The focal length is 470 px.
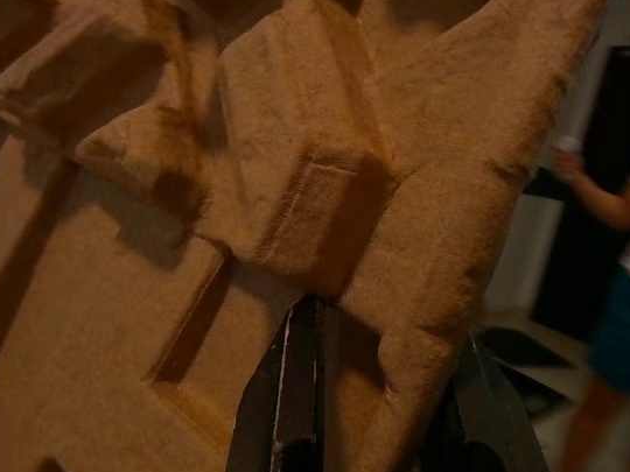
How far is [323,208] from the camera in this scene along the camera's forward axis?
86mm

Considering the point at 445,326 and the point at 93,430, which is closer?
the point at 445,326

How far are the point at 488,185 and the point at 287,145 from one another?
37 mm

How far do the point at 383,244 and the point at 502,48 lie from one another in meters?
0.039

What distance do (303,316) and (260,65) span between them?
0.052 metres

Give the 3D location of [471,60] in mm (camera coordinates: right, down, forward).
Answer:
(28, -31, 83)

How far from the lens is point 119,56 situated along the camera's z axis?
0.128 m

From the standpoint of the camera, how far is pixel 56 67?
0.133m

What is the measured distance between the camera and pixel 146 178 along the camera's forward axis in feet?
0.368

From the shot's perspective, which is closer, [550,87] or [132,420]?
[550,87]

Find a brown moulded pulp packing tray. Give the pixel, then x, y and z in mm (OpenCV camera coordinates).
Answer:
[188,191], at (-31, -11, 117)

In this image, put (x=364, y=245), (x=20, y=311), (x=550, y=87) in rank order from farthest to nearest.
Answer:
(x=20, y=311), (x=364, y=245), (x=550, y=87)

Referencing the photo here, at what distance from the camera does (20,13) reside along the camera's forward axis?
15.2cm

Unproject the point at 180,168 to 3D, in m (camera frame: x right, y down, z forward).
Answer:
(-0.032, -0.016, 0.115)

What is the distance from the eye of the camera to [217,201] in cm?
11.6

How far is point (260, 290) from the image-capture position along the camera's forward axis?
109 mm

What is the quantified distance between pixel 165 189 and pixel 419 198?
63 mm

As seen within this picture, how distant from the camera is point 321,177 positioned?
8.4 centimetres
